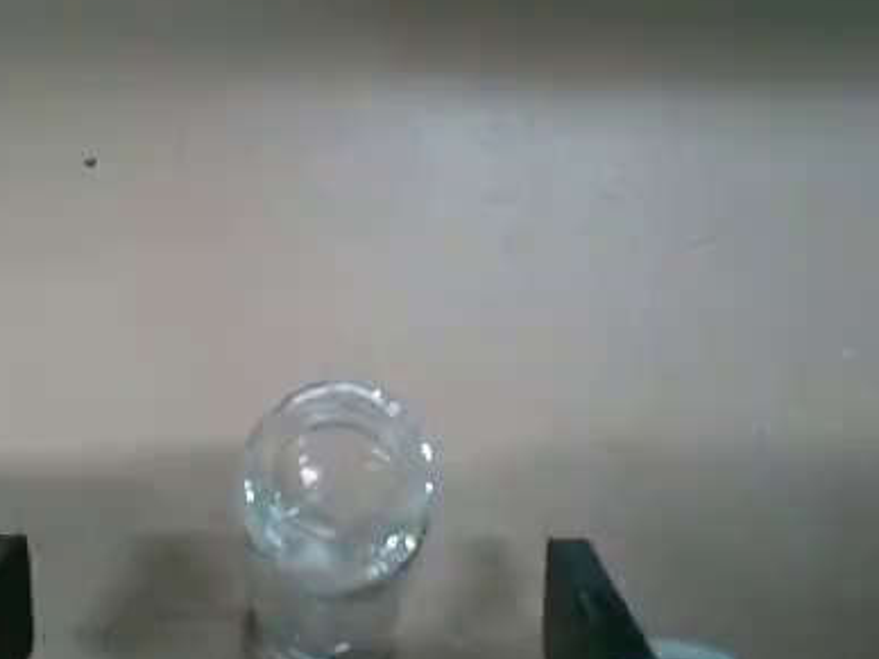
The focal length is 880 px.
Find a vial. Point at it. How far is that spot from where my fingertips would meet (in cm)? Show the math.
Where the fingertips would meet: pixel (292, 551), depth ≈ 15.6 cm
Vial: pixel (338, 478), depth ≈ 14.0 cm
Forward = object depth − fingertip depth = 14.0 − 15.6 = -1.6 cm
Right of the fingertips ≈ 0.8 cm
Down from the fingertips ≈ -1.7 cm
Distance = √(forward² + right² + down²) = √((-1.6)² + 0.8² + (-1.7)²) = 2.5 cm
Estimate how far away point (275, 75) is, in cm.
24.5
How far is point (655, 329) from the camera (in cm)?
20.1
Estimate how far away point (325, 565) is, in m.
0.137
